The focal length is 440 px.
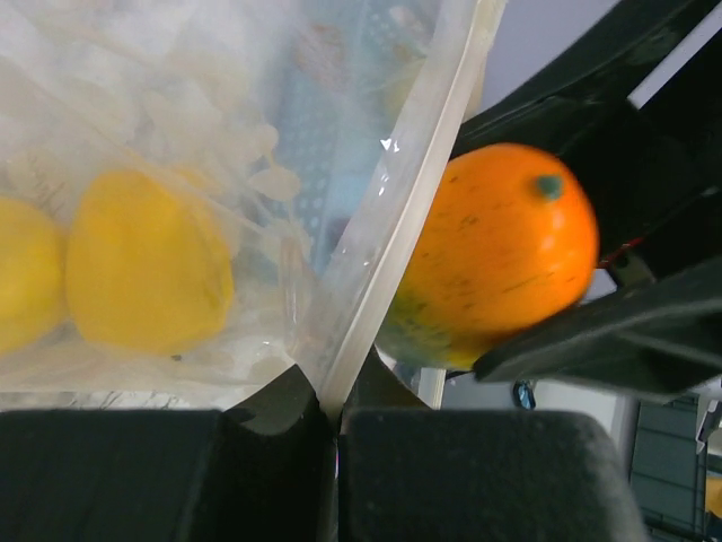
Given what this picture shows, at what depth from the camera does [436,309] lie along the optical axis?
0.129 metres

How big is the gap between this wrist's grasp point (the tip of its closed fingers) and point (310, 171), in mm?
229

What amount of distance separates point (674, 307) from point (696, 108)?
0.080 m

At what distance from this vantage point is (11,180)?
0.752 ft

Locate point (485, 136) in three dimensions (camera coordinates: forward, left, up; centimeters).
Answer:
(14.2, -3.9, 4.5)

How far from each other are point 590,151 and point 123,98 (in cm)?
26.9

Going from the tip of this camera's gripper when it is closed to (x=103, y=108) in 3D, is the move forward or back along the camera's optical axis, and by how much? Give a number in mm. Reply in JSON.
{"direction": "forward", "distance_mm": 117}

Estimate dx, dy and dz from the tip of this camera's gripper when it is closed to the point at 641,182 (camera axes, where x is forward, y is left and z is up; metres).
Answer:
(0.004, -0.104, 0.052)

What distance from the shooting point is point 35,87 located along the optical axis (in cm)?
24.1

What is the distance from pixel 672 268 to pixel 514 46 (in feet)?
1.830

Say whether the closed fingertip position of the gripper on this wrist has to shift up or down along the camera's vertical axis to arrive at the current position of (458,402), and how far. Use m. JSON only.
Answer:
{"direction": "down", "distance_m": 0.189}

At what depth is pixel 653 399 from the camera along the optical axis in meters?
0.144

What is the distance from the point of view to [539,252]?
0.114 meters

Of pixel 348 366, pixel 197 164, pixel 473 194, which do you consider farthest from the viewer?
pixel 197 164

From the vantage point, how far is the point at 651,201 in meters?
0.151

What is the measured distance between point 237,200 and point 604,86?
249 mm

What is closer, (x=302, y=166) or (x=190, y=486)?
(x=190, y=486)

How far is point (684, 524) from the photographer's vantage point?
6.317 feet

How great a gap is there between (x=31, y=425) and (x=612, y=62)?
16.1 cm

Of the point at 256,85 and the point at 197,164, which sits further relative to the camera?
the point at 256,85

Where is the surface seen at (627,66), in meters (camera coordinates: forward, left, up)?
(0.137, -0.082, 0.066)

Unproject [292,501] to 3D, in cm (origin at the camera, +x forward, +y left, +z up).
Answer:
(5.7, 0.9, -2.9)

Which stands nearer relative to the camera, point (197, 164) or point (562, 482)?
point (562, 482)

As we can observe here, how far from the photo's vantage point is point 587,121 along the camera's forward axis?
15.5 cm

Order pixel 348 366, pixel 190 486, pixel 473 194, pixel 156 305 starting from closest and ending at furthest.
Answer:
1. pixel 190 486
2. pixel 348 366
3. pixel 473 194
4. pixel 156 305

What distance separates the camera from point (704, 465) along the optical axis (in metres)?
1.983

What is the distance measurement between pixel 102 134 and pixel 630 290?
288 millimetres
